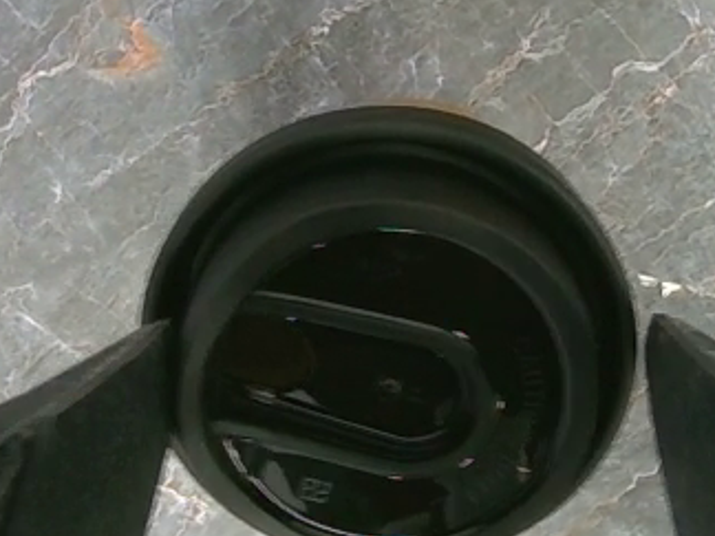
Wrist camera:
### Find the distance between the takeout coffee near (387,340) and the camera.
Approximately 0.139 m

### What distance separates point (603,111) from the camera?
Approximately 0.226 m

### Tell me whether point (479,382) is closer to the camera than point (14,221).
Yep

